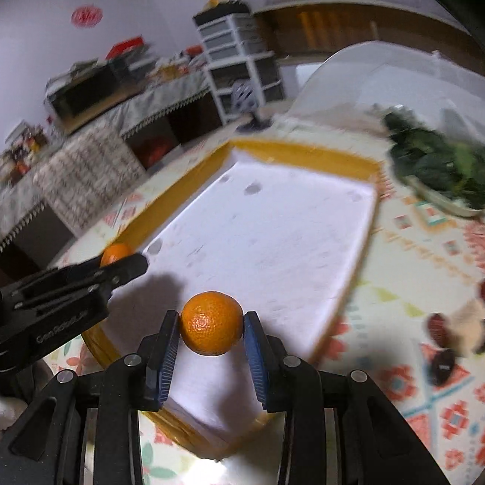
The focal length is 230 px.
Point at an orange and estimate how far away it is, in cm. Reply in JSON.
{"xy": [211, 324], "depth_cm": 10.7}
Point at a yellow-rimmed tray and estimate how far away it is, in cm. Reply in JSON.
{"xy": [267, 224], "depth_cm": 24.0}
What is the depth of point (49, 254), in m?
1.517
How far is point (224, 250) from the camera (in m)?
0.237
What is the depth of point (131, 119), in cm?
105.5
